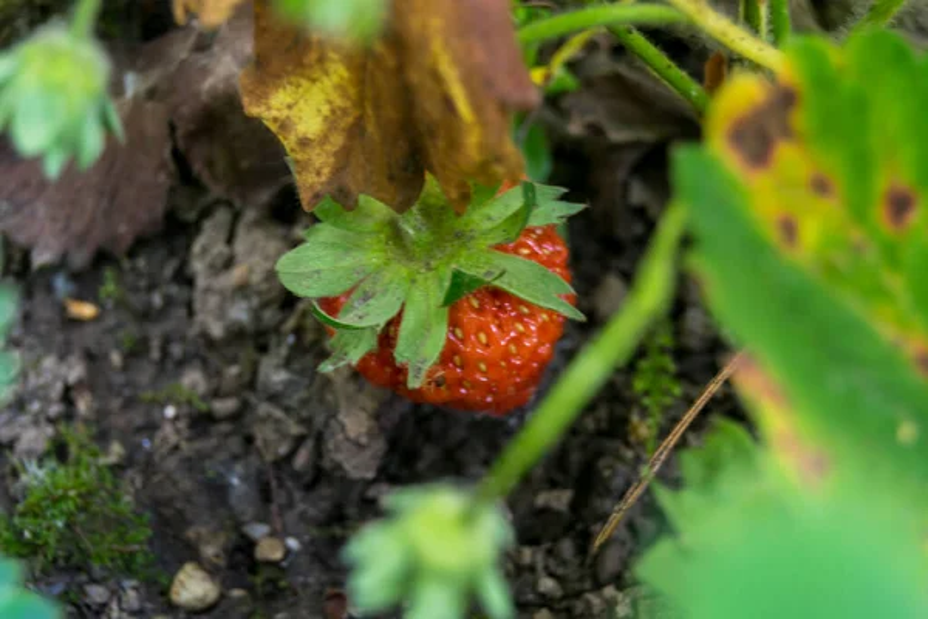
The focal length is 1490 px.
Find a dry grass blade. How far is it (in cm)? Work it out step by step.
Location: (664, 452)
Endpoints: (591, 553), (738, 353)
Span in the image = √((738 - 591)² + (553 - 353)²) = 248 px
Physical span ≈ 2.8 cm
Distance from the camera = focal length · physical span / span in the image = 1490 · 2.8 / 248 = 16.8 cm
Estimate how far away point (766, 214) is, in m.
0.118
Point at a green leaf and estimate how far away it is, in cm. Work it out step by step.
Location: (523, 280)
Endpoints: (469, 257), (585, 318)
Span in the image = √((585 - 469)² + (318 - 257)²) = 131 px
Physical span ≈ 1.5 cm
Distance from the camera = focal length · physical span / span in the image = 1490 · 1.5 / 131 = 17.1 cm
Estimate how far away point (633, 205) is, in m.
0.216
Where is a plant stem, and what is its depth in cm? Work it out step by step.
Location: (594, 362)
Endpoints: (492, 499), (684, 211)
Span in the image = √((684 - 492)² + (499 - 211)²) = 346 px
Physical span ≈ 2.6 cm
Distance from the camera = focal length · physical span / span in the image = 1490 · 2.6 / 346 = 11.2 cm
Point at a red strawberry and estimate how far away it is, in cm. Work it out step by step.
Location: (441, 294)
Endpoints: (280, 276), (580, 316)
Span in the image = √((580 - 280)² + (316 - 276)²) = 303 px
Physical span ≈ 3.4 cm
Distance from the camera = focal length · physical span / span in the image = 1490 · 3.4 / 303 = 16.7 cm
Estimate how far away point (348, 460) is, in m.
0.191
